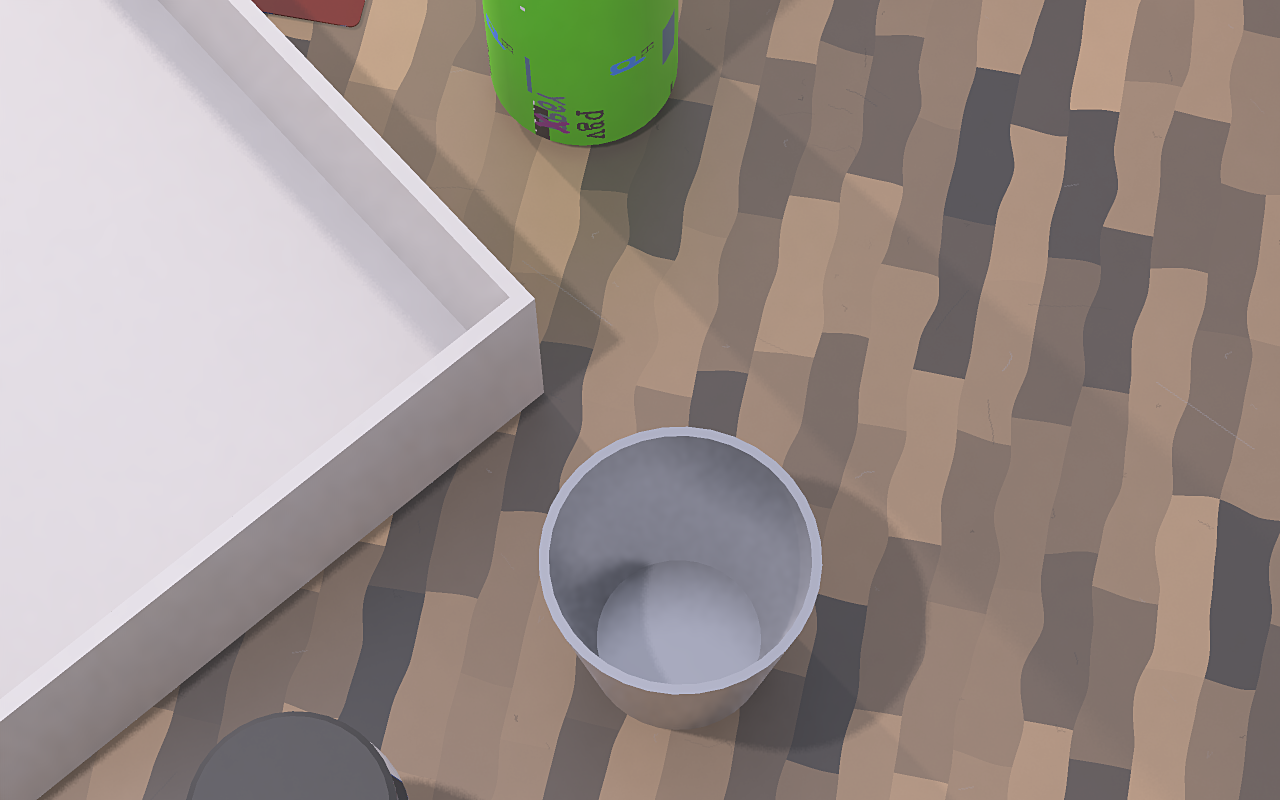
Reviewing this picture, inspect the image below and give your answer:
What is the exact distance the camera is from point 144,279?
3.177 feet

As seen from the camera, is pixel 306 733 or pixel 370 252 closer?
pixel 306 733

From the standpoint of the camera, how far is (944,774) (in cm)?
90.3

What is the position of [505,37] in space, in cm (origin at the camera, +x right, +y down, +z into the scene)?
(-4.4, -11.9, 93.6)

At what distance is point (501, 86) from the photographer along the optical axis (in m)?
0.98

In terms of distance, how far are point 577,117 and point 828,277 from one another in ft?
0.33

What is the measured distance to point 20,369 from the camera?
95.6 cm

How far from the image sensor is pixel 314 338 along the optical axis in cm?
95.9

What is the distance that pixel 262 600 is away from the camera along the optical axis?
91.3 cm

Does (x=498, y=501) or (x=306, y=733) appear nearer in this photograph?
(x=306, y=733)

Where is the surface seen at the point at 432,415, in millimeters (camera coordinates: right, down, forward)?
(-65, 5, 898)

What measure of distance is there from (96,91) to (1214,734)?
437mm

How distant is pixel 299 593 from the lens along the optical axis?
92.8 centimetres

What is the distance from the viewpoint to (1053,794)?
0.90 meters

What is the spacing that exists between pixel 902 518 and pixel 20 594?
28.7 centimetres

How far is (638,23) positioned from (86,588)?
25.5 cm

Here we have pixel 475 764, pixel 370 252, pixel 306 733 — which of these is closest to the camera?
pixel 306 733

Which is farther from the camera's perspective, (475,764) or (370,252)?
(370,252)

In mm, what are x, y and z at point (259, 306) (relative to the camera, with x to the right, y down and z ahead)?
(-128, -32, 964)

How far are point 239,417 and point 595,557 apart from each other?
137mm

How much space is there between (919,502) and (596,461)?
0.13 m

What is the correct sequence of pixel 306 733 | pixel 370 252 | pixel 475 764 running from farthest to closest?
1. pixel 370 252
2. pixel 475 764
3. pixel 306 733

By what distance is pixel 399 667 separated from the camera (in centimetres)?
91.8
